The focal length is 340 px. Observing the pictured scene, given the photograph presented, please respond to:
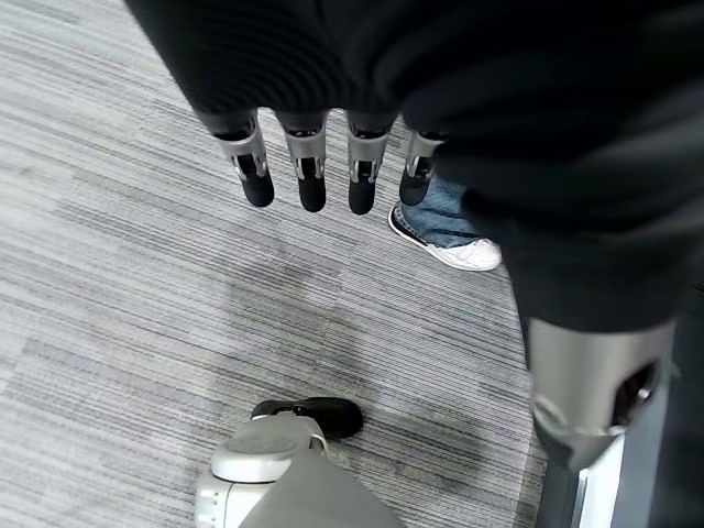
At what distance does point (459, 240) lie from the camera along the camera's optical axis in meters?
0.637

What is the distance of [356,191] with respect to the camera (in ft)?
0.550

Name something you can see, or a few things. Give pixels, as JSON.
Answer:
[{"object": "floor", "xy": [131, 286]}]

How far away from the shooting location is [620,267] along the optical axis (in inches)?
2.04

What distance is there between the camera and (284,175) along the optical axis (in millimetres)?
665

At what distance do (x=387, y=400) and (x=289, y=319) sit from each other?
0.748 feet

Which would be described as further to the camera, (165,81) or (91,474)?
(165,81)

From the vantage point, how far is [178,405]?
1.876ft

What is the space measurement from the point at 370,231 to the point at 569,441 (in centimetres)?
57.9

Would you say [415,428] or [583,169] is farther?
[415,428]

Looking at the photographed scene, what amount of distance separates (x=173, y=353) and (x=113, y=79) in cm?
53.1

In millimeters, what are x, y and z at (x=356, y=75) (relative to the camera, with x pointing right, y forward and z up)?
(0, 66, 40)

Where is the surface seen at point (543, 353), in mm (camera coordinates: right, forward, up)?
(34, 64, -13)

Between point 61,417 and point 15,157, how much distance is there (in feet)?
1.498

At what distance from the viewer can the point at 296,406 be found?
56.7 centimetres

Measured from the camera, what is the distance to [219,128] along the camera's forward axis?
0.098 m

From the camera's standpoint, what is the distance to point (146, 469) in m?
0.551
